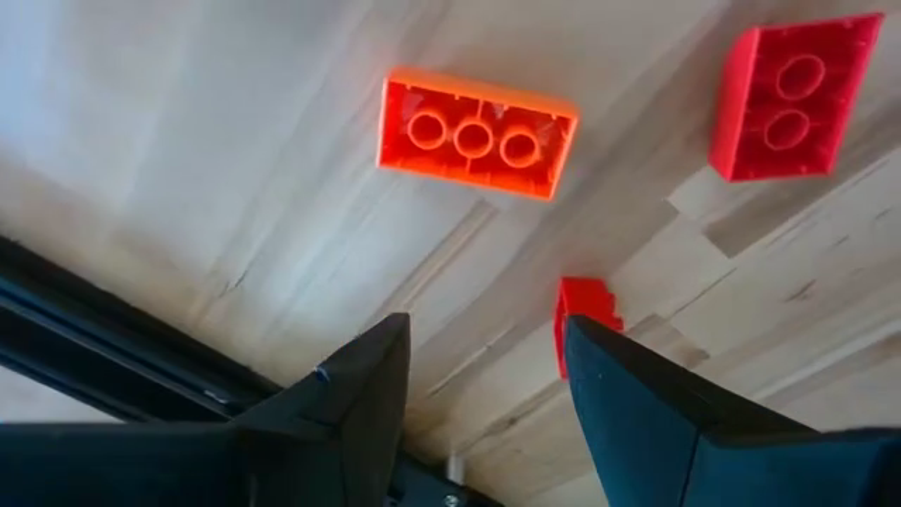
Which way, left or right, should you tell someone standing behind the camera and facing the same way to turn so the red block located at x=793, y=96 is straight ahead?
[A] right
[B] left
A
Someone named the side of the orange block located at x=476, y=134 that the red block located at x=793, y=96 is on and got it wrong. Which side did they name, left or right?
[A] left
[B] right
A
